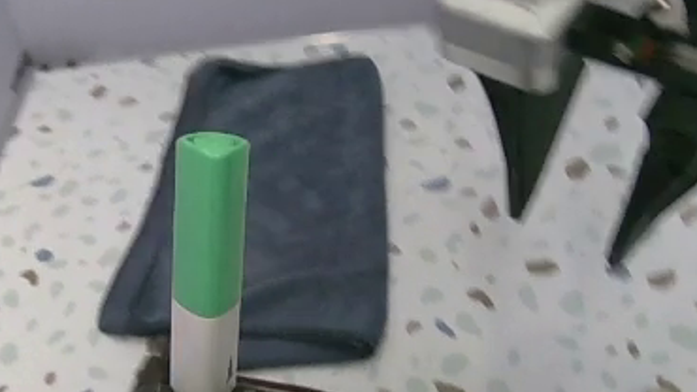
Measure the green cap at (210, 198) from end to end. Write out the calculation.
Physical size: about 3.1 cm
Endpoints: (207, 317), (212, 133)
Size in the image = sqrt((212 - 207)^2 + (317 - 133)^2) = 184 px
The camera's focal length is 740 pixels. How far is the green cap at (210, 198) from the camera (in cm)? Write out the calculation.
Distance from the camera = focal length * physical size / size in the image = 740 * 3.1 / 184 = 12.5 cm
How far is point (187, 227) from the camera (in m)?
0.123
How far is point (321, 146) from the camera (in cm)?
58.3
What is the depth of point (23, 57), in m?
0.797
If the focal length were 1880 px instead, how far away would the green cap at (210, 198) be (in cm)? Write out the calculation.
Distance from the camera = focal length * physical size / size in the image = 1880 * 3.1 / 184 = 31.7 cm
